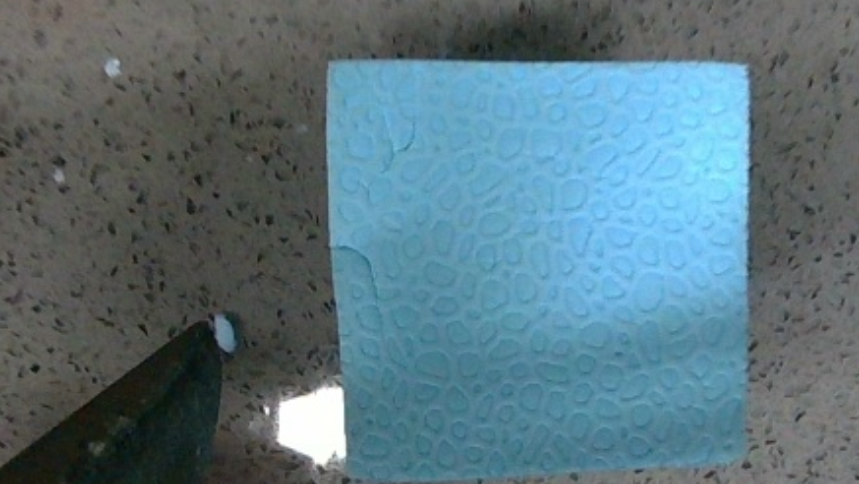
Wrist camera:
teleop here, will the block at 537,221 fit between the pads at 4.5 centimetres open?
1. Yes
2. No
2
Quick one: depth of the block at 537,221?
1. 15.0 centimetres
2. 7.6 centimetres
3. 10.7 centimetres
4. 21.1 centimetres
3
